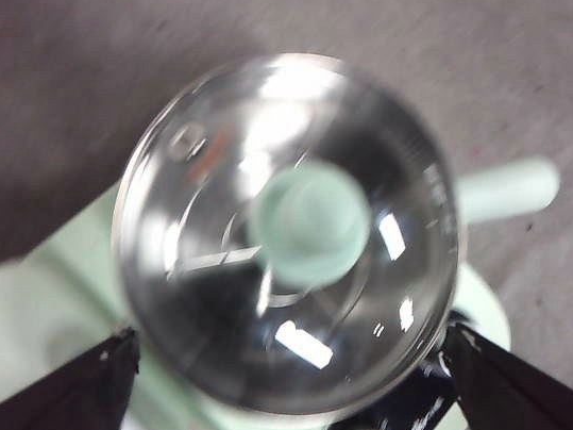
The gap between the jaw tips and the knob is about 0.059 m.
